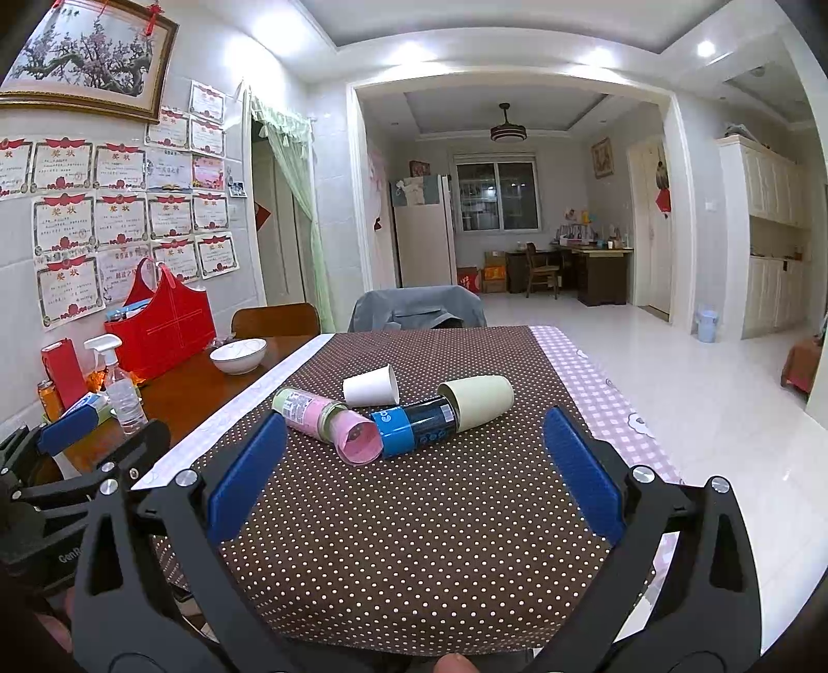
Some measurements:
| the white paper cup at pixel (478, 400) width estimate (millimeters) | 69 |
| closer to viewer the white bowl vs the white paper cup at pixel (478, 400) | white paper cup |
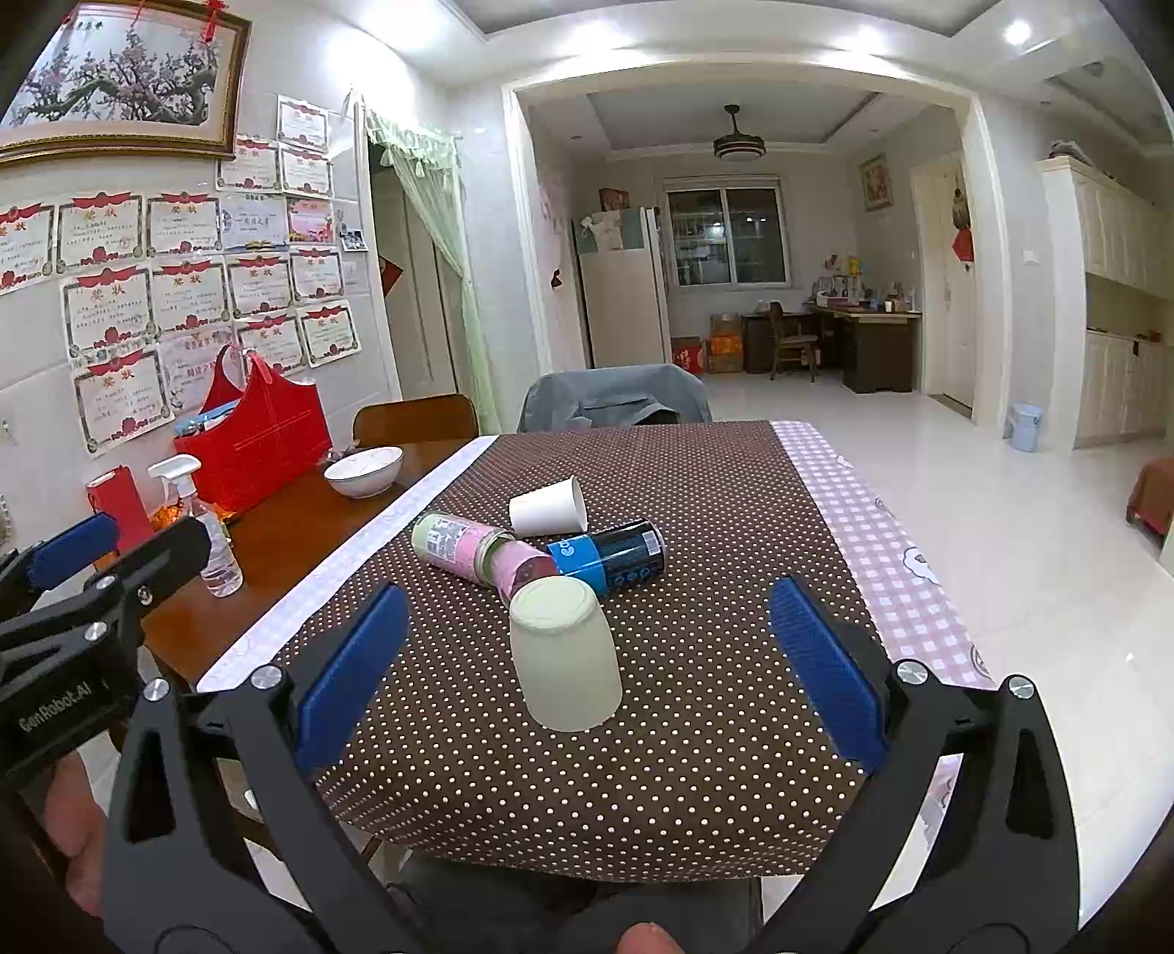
| closer to viewer the blue can vs the white bowl at pixel (340, 475) | blue can |
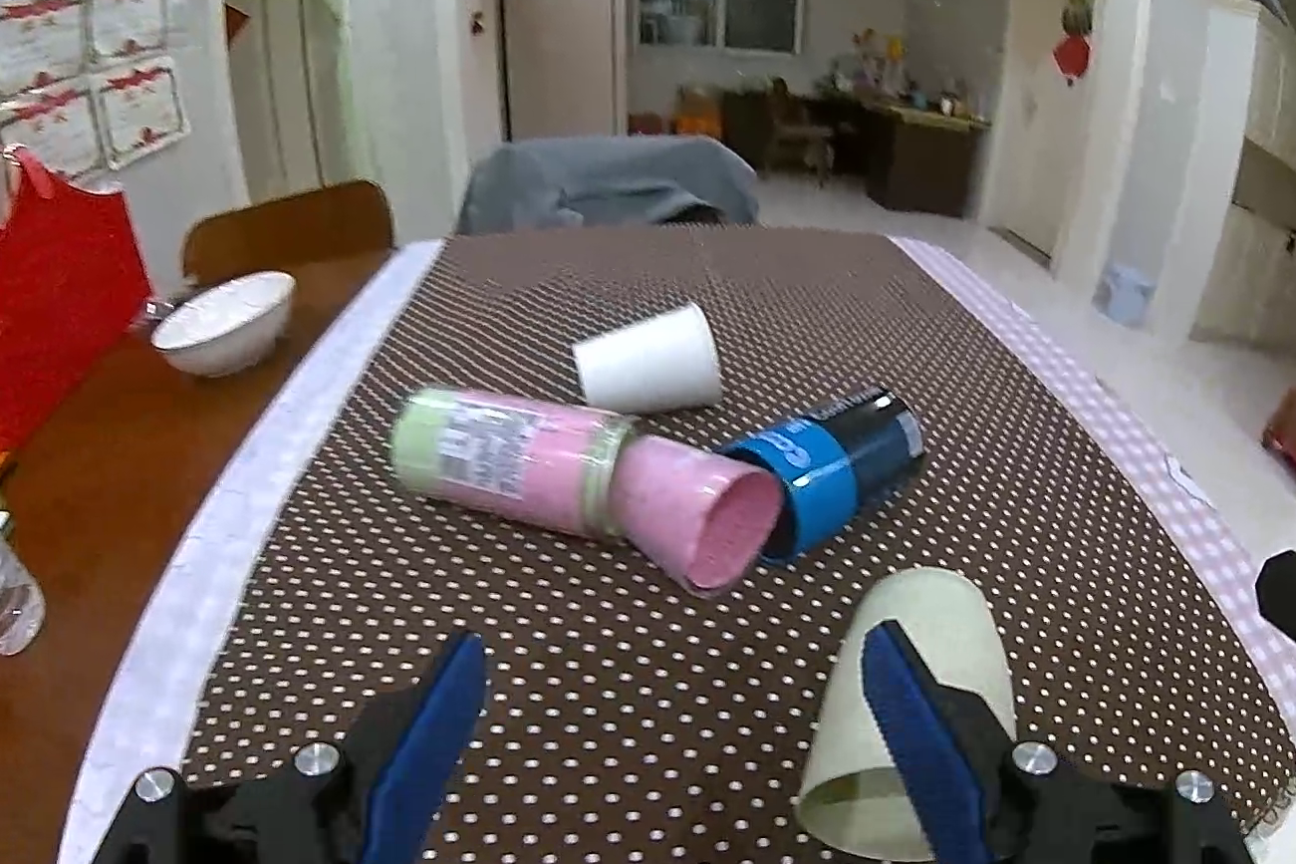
| closer to viewer the white bowl vs the white paper cup at pixel (662, 363) | white paper cup |
